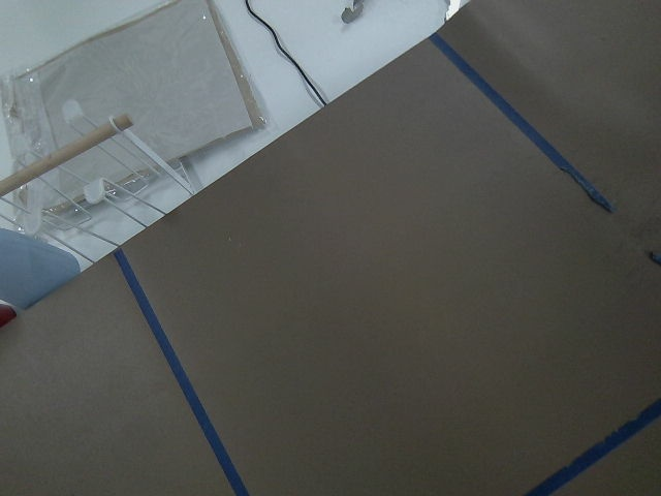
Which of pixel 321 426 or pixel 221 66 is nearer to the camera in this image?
pixel 321 426

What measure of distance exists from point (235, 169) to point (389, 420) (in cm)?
27.3

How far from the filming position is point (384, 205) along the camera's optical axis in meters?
0.443

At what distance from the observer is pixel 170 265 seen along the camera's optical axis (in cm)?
45.8

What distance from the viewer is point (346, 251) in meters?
0.436

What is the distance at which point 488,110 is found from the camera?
0.452 m

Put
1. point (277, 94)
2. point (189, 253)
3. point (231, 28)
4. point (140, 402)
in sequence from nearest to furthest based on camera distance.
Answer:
point (140, 402) < point (189, 253) < point (277, 94) < point (231, 28)

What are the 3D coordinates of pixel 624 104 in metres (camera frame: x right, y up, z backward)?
(0.266, 0.132, -0.434)

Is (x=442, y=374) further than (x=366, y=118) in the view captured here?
No

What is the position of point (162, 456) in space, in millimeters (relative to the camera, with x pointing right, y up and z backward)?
(-144, -176, -410)

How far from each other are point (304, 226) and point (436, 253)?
0.404 ft

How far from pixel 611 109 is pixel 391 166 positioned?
8.05 inches

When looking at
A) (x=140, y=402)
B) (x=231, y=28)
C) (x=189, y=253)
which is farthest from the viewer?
(x=231, y=28)

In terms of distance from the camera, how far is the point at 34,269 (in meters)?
0.453

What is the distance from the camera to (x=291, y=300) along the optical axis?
1.416ft

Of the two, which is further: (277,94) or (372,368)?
(277,94)

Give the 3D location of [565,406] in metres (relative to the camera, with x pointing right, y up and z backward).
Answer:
(0.183, -0.121, -0.374)

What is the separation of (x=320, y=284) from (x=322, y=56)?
332mm

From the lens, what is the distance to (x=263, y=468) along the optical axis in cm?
39.6

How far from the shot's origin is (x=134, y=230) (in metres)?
0.575

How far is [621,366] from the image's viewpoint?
14.78 inches

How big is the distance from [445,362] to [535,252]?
121 mm

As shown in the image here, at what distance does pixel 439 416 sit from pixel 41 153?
1.940 ft
